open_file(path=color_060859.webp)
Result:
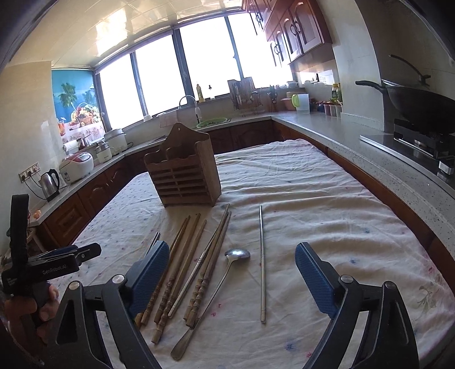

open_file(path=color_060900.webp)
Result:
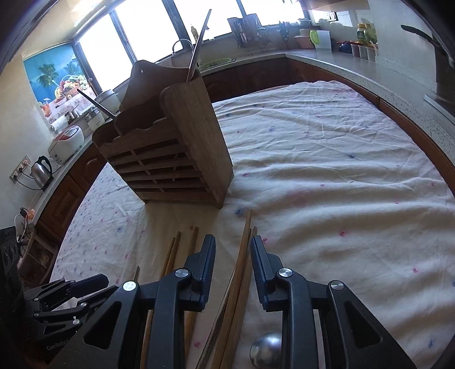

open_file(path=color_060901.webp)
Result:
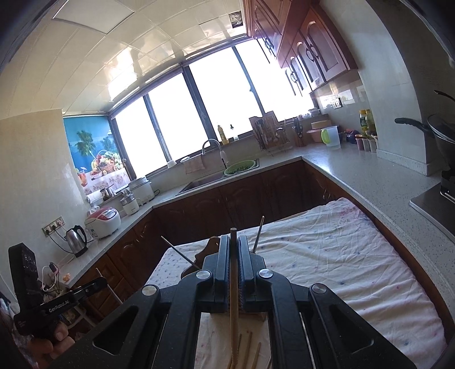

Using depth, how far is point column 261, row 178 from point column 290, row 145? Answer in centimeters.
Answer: A string stretched from point column 261, row 178 to point column 290, row 145 would measure 55.7 cm.
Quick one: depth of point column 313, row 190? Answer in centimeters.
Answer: Looking through the camera, point column 313, row 190 is about 118.0 cm away.
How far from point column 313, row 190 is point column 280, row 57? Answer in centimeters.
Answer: Point column 280, row 57 and point column 313, row 190 are 123.8 cm apart.
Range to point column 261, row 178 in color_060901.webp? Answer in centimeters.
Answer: As far as I can tell, point column 261, row 178 in color_060901.webp is 135.6 cm from the camera.
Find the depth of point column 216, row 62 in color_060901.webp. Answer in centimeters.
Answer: In camera coordinates, point column 216, row 62 in color_060901.webp has a depth of 169.3 cm.
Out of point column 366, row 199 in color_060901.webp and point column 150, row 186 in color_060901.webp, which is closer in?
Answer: Comparing point column 366, row 199 in color_060901.webp with point column 150, row 186 in color_060901.webp, the nearer to the camera is point column 366, row 199 in color_060901.webp.
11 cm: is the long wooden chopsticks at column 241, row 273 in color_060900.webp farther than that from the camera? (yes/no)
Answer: Yes.
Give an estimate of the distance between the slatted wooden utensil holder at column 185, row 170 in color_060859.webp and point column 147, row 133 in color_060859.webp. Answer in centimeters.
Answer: A string stretched from the slatted wooden utensil holder at column 185, row 170 in color_060859.webp to point column 147, row 133 in color_060859.webp would measure 196.9 cm.
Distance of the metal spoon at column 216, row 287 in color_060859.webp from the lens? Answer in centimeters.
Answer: The metal spoon at column 216, row 287 in color_060859.webp sits 19.9 cm from the camera.
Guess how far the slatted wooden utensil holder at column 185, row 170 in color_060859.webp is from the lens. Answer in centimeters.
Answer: The slatted wooden utensil holder at column 185, row 170 in color_060859.webp appears at a camera distance of 34.8 cm.
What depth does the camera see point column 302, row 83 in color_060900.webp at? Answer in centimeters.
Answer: The camera depth at point column 302, row 83 in color_060900.webp is 39.6 cm.
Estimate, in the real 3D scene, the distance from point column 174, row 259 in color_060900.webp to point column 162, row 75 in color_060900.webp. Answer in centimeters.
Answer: The Euclidean distance from point column 174, row 259 in color_060900.webp to point column 162, row 75 in color_060900.webp measures 20.2 cm.
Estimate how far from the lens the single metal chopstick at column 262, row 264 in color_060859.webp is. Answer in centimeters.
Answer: Along the camera's viewing axis, the single metal chopstick at column 262, row 264 in color_060859.webp is 21.4 cm out.
